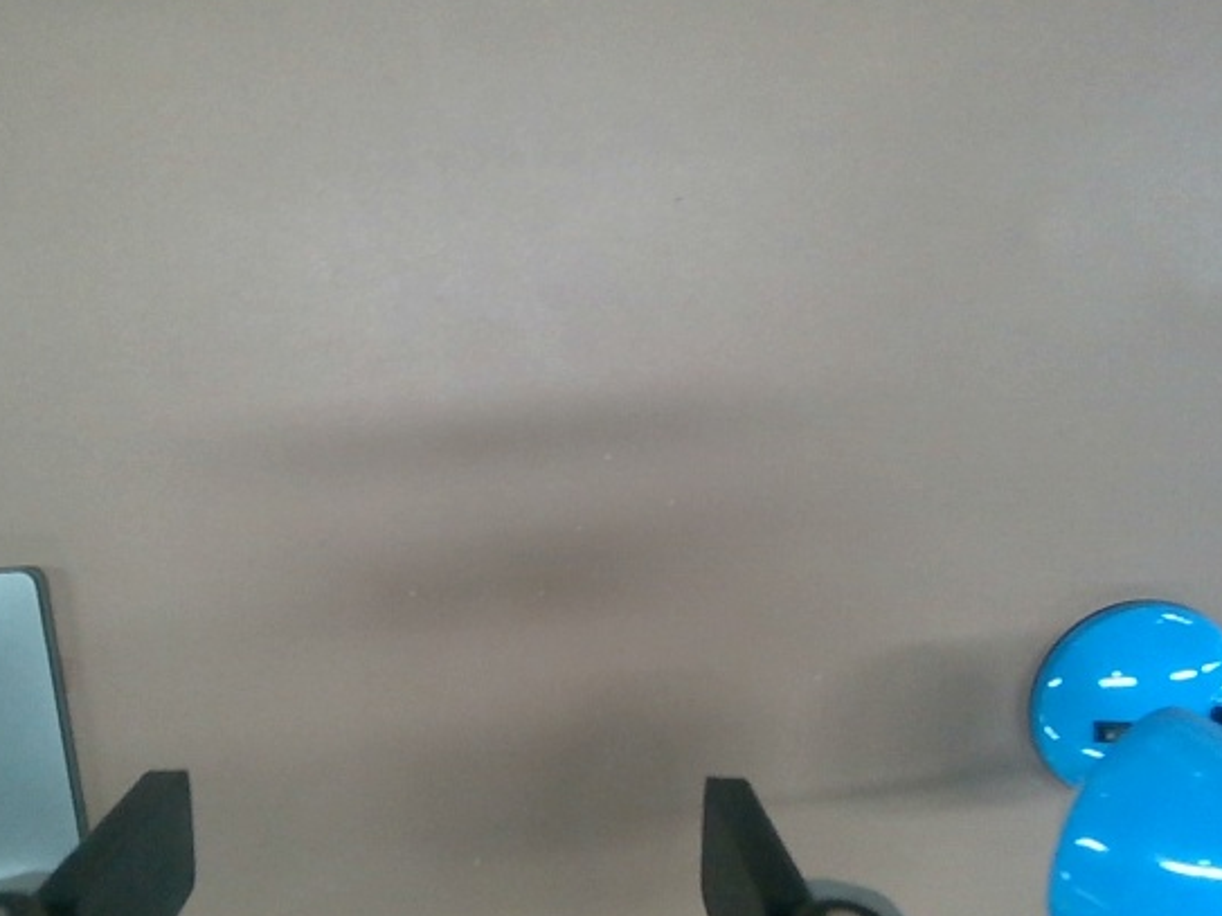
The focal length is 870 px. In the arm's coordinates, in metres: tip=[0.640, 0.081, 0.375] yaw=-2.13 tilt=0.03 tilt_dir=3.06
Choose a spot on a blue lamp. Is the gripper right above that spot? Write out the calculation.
Blue lamp: at (1137, 779)
Spot straight below the gripper: (483, 490)
Offset right in the picture ≈ 0.264 m
Offset up in the picture ≈ -0.091 m
Picture right, in the arm's axes = (cos(yaw), sin(yaw)) = (cos(-2.13), sin(-2.13)) = (-0.531, -0.848)
Picture up, in the arm's axes = (-sin(yaw), cos(yaw)) = (0.848, -0.531)
Move = offset right * picture right + offset up * picture up = 0.264 * (-0.531, -0.848) + (-0.091) * (0.848, -0.531) = (-0.217, -0.176) m
New position = tip + move = (0.640, 0.081) + (-0.217, -0.176) = (0.423, -0.095) m
Length of the move = sqrt((-0.217)^2 + (-0.176)^2) = 0.279 m
Lined up (within 0.02 m)? 0.279 >= 0.02, so no
